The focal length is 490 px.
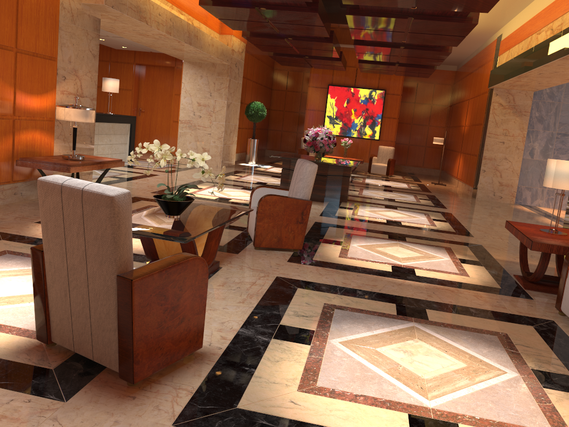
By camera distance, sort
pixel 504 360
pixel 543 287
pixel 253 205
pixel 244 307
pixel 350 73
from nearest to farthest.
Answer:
pixel 504 360, pixel 244 307, pixel 543 287, pixel 253 205, pixel 350 73

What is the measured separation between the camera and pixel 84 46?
7.26 meters

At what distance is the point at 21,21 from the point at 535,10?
342 inches

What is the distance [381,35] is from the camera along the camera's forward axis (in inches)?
387

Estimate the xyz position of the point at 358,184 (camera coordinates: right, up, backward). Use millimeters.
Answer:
(1939, 248, -12868)

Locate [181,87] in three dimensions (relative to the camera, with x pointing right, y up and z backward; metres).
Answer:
(-2.79, 2.89, -13.32)

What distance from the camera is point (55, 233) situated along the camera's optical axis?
7.93ft

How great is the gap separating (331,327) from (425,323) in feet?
2.47

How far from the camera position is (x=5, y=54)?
5.70 m

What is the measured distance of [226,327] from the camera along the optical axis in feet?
10.4

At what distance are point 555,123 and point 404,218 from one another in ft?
20.3

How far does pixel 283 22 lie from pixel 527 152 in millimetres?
6843

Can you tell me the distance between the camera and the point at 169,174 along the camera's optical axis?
1065 centimetres

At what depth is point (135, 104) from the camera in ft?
49.9

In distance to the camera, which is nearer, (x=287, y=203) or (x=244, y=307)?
(x=244, y=307)

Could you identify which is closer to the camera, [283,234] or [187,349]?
[187,349]

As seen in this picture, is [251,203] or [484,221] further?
[484,221]

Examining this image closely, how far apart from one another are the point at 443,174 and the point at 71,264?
17.4m

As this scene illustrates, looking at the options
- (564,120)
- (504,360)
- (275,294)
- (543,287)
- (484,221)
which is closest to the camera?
(504,360)

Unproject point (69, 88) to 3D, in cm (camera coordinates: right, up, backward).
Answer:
(-307, 151, -702)

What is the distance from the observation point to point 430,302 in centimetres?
409

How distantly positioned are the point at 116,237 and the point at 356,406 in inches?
55.6

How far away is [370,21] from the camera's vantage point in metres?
8.68
